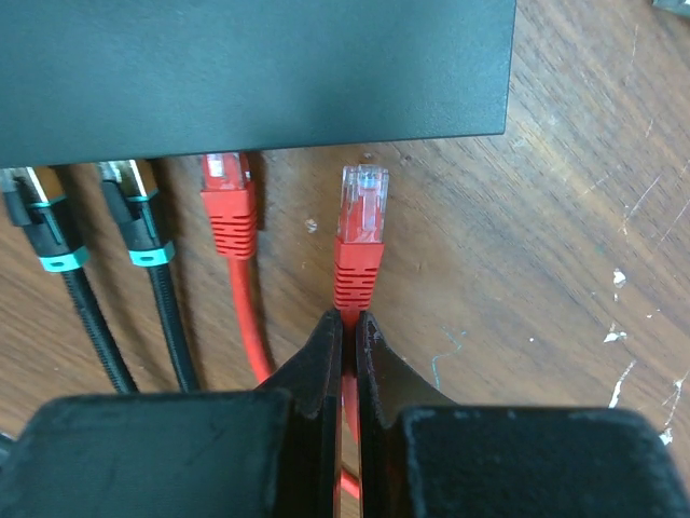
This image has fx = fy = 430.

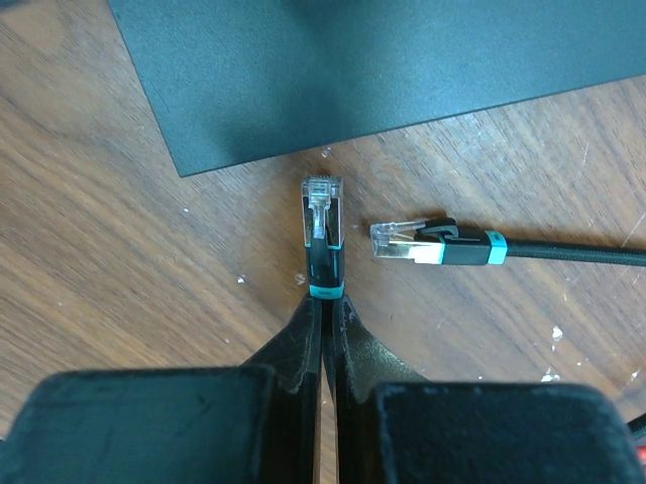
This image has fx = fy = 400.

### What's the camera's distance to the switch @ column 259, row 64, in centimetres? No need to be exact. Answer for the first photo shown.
approximately 9 centimetres

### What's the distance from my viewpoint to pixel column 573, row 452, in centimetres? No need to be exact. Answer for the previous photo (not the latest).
approximately 3 centimetres

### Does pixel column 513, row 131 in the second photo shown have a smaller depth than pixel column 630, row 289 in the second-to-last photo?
yes

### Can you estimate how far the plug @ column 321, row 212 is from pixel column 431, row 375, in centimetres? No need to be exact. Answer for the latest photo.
approximately 10 centimetres

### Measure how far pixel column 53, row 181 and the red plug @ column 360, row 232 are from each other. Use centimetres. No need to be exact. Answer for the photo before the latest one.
approximately 9 centimetres

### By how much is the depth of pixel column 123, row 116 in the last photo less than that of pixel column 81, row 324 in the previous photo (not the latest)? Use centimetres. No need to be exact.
4 centimetres

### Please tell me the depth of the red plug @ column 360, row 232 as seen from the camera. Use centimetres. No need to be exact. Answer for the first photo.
approximately 12 centimetres

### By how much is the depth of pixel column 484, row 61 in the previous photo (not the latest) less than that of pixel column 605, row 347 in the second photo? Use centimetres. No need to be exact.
7 centimetres

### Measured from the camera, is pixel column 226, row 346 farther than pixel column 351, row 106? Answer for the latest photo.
yes

